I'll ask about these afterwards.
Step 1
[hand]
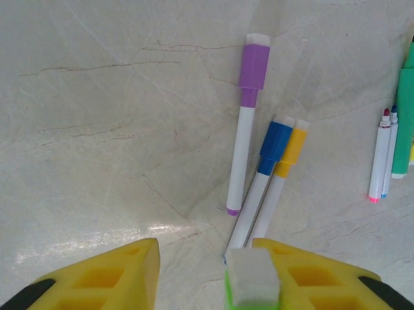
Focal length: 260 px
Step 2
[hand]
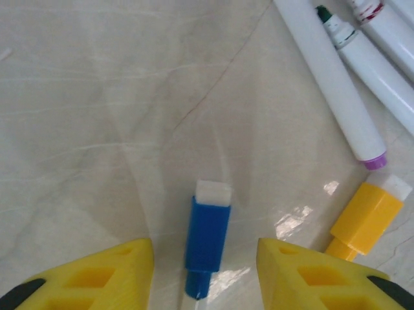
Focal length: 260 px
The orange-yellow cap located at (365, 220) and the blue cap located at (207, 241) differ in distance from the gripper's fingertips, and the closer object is the blue cap.
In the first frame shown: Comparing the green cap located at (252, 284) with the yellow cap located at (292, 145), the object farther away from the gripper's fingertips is the yellow cap.
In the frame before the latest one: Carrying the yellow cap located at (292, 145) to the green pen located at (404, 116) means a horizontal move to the right in the frame.
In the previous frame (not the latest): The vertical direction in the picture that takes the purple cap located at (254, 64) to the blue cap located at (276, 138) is down.
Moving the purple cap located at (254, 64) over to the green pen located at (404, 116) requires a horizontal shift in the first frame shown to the right.
